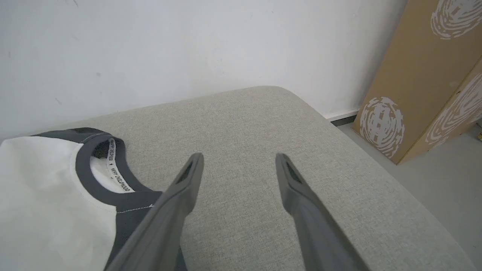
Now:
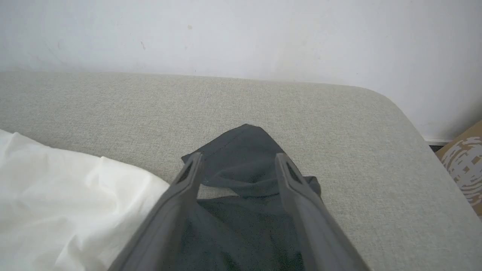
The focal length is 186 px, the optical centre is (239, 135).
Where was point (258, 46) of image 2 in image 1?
[167, 75]
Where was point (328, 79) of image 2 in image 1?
[240, 87]
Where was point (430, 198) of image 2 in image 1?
[311, 146]
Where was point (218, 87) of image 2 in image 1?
[130, 115]
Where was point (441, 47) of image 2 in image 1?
[312, 39]
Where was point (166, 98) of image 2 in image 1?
hidden
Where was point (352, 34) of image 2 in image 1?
[240, 47]
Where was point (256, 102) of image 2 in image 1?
[164, 118]
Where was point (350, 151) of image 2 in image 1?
[243, 132]
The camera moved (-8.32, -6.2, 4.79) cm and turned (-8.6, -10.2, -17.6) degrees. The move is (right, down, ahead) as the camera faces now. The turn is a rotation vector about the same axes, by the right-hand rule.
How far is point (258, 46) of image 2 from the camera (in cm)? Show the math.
Match in image 1: (167, 75)
Lens distortion: small
Without the rotation = (167, 75) rotated by (8.6, 10.2, 17.6) degrees = (225, 31)
Parallax in x = 225 − 258 = -33 px
Pixels from centre = 225 − 239 = -14 px
Depth = (focal length × move right − pixels from centre × move ahead) ÷ parallax = (186 × (-8.32) − (-14) × 4.79) ÷ (-33) = (-1547.52 − (-67.06)) ÷ (-33) = -1480.46 ÷ (-33) = 44.9 cm
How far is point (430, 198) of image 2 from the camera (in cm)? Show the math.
Match in image 1: (311, 146)
Lens distortion: too large to triangulate
Depth by eye ≈ 22.0 cm
